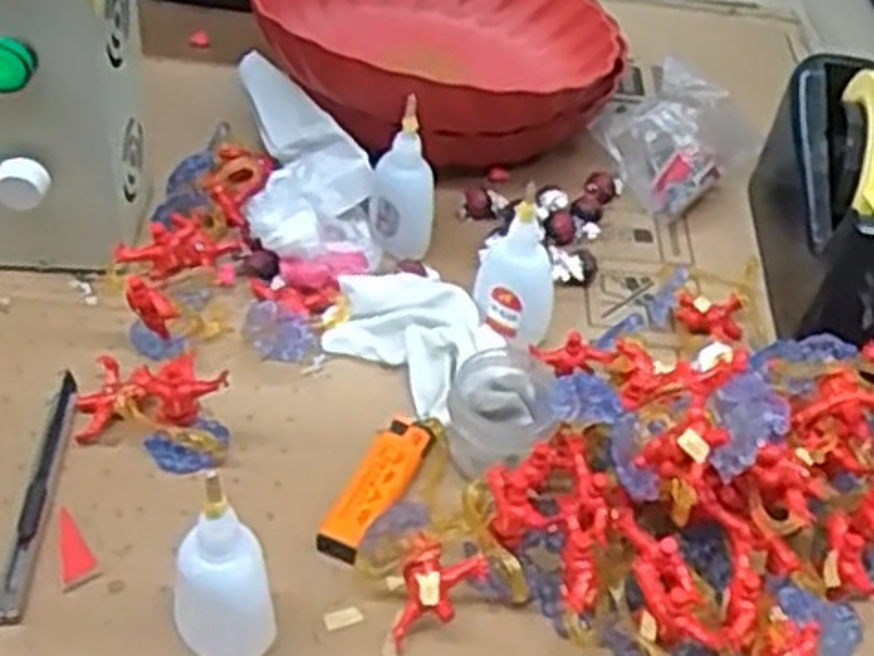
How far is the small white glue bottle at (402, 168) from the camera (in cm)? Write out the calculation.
Endpoints: (409, 95), (409, 262)
Physical span ≈ 9.8 cm
Apparent span = 262 - 95 = 167 px
Focal length ≈ 1140 px
Distance = focal length × physical span / apparent span = 1140 × 9.8 / 167 = 66.9 cm
